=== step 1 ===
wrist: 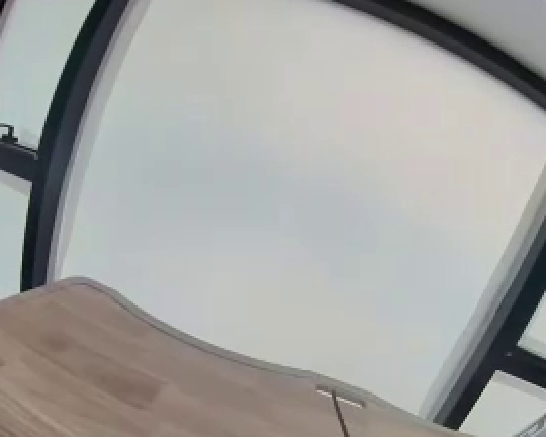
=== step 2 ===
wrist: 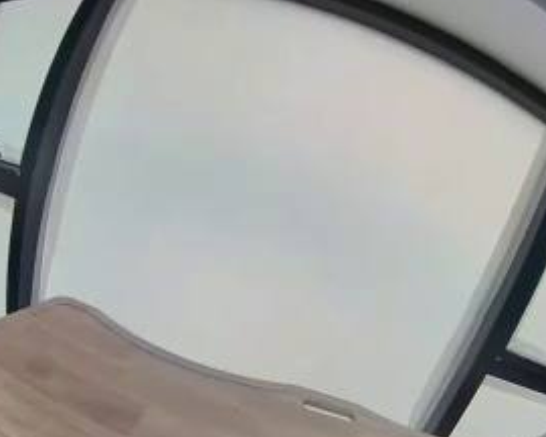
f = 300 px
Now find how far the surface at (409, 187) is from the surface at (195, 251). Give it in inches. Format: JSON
{"answer_in": 27.8}

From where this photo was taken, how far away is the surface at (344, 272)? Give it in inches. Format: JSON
{"answer_in": 36.6}

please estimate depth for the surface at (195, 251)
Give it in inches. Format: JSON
{"answer_in": 39.7}

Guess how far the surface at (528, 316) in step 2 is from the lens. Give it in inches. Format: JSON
{"answer_in": 31.4}

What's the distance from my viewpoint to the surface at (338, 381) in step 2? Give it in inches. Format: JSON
{"answer_in": 36.4}

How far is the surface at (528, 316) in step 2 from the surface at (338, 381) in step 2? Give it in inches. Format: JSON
{"answer_in": 29.2}

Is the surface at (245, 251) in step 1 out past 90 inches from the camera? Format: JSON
{"answer": false}

